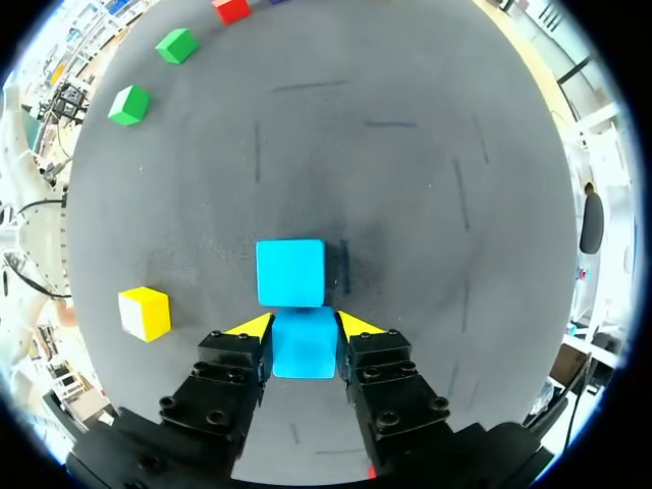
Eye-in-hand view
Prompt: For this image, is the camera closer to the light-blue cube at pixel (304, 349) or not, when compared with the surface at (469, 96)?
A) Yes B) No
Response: A) Yes

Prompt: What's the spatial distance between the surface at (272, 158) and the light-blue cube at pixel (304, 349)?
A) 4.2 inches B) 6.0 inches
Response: A) 4.2 inches

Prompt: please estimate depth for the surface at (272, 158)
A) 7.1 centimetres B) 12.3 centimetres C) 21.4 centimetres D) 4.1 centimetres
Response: B) 12.3 centimetres

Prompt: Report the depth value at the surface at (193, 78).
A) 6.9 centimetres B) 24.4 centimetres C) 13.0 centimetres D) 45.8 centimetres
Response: C) 13.0 centimetres

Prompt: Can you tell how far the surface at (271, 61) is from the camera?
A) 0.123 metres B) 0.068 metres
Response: A) 0.123 metres

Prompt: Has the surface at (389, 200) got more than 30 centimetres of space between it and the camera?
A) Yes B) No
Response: B) No

